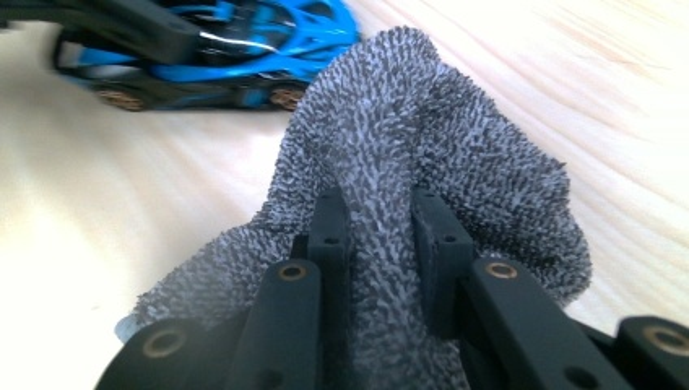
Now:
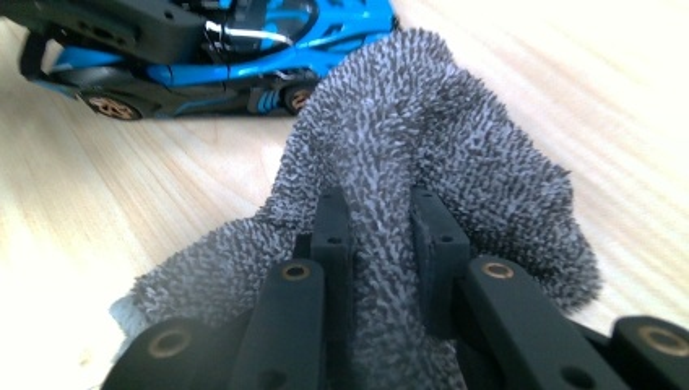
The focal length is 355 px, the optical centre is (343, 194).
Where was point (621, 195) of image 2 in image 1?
hidden
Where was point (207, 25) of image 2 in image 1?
[201, 34]
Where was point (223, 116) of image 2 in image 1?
[216, 109]
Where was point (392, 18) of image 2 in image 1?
[354, 33]
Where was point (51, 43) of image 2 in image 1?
[67, 43]
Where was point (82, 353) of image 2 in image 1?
[93, 301]
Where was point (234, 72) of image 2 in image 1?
[226, 72]
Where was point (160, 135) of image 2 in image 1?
[161, 124]
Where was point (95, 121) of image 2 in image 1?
[104, 111]
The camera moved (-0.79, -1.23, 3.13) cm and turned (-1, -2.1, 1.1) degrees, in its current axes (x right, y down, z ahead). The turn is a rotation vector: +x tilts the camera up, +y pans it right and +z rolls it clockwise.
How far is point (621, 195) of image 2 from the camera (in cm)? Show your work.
Same point in image 1: hidden, so can't triangulate
Estimated depth: about 11.7 cm
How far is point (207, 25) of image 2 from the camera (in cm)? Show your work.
Same point in image 1: (201, 34)
Lens distortion: small
Without the rotation = (201, 34) rotated by (1, 2.1, -1.1) degrees = (212, 31)
Disparity in y = 31 - 25 = 6 px, too small to triangulate
Estimated depth: about 12.8 cm
